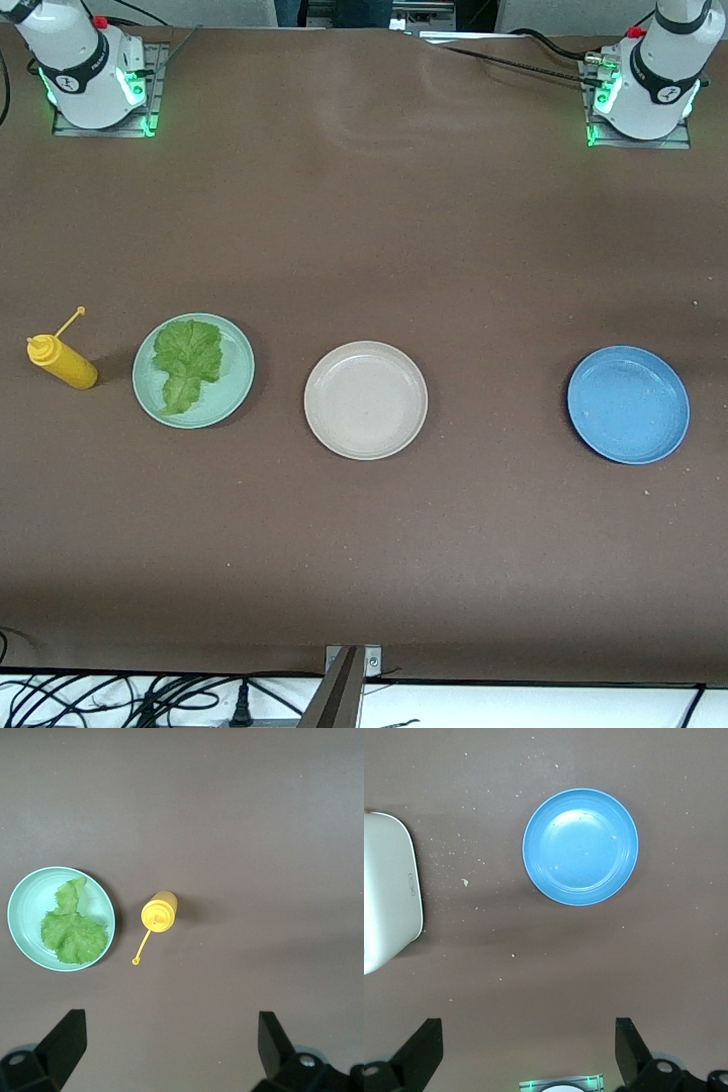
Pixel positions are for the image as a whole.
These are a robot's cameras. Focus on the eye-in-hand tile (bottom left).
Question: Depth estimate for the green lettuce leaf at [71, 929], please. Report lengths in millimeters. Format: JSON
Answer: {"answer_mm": 553}

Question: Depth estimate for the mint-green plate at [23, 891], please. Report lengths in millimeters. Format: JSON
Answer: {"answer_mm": 539}

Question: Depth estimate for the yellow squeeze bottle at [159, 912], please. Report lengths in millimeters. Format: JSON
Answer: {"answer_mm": 411}

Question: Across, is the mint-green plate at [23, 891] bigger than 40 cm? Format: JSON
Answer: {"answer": false}

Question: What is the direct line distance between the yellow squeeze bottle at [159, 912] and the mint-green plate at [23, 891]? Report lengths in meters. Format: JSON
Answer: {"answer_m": 0.299}

